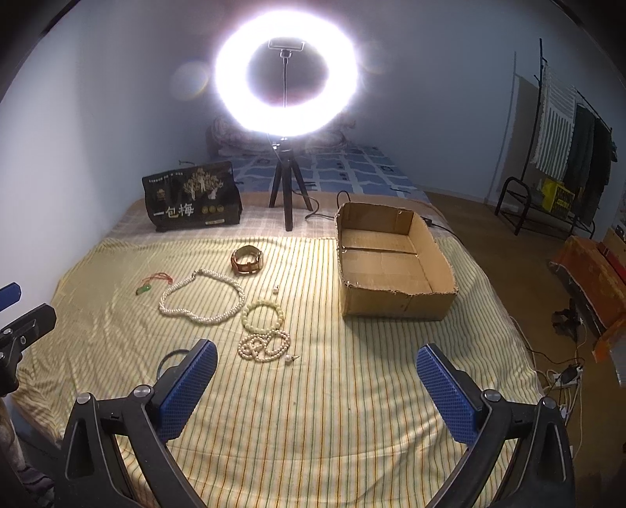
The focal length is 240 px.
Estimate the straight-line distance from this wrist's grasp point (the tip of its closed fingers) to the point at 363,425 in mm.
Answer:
169

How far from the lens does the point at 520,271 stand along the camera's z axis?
1.010 m

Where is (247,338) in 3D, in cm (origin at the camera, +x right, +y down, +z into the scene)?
(-9.0, 9.0, 30.6)

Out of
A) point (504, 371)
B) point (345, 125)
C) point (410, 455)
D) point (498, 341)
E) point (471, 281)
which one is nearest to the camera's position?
point (410, 455)

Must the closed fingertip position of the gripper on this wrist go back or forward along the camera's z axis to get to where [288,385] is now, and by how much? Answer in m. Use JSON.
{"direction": "forward", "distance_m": 0.130}

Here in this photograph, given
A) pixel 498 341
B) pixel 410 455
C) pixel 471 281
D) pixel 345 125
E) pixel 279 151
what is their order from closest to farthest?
pixel 410 455 < pixel 498 341 < pixel 471 281 < pixel 279 151 < pixel 345 125

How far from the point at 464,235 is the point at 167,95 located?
5.621 ft

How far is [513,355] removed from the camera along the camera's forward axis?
27.5 cm

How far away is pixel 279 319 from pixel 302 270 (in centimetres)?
11.2

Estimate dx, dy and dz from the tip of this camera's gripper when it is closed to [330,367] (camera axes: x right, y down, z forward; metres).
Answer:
(0.017, 0.081, 0.150)

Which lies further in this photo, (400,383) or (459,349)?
(459,349)

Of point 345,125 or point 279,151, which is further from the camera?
point 345,125

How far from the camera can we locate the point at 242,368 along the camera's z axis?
0.888 feet

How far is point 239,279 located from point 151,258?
22.4cm

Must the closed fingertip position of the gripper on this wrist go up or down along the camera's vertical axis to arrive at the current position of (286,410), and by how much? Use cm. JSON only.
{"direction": "down", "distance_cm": 11.8}

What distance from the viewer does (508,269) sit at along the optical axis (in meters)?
1.019

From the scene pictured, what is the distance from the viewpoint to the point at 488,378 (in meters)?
0.250

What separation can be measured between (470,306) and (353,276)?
221 millimetres

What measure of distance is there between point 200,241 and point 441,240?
0.540 meters

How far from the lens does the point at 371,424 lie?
0.221 meters

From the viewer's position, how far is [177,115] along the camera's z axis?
29.50 inches

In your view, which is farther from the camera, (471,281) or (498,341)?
(471,281)

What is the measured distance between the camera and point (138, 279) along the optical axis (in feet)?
1.232

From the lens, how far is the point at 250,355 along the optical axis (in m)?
0.290

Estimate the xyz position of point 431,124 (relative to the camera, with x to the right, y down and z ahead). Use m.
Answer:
(0.889, -1.116, 1.426)

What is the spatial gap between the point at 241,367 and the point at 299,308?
12.2cm

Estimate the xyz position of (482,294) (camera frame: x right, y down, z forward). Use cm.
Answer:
(32.0, 4.3, 37.9)
